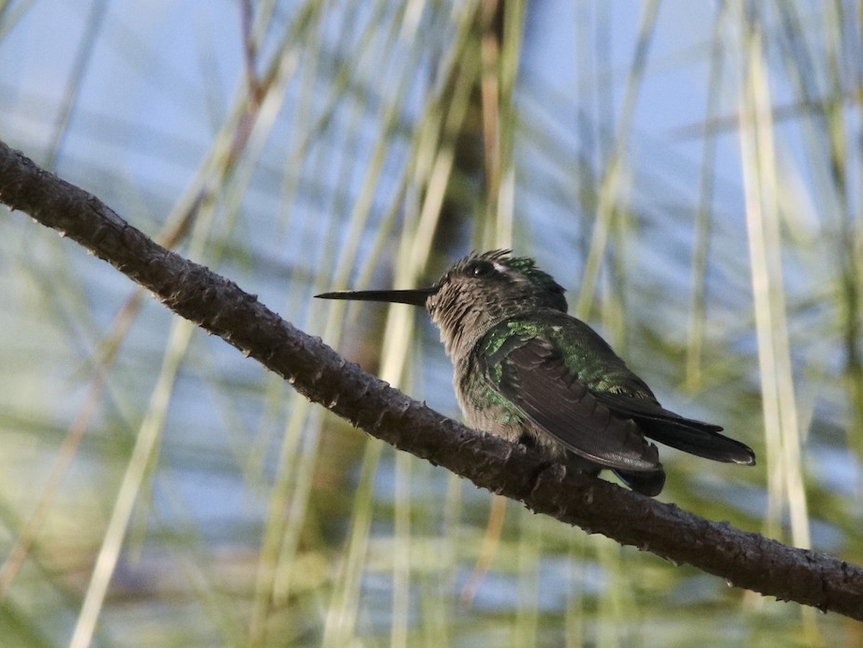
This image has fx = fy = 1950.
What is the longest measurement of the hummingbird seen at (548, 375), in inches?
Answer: 3.4
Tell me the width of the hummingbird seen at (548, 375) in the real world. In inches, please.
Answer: 1.0
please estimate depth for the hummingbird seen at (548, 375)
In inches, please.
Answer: 13.9
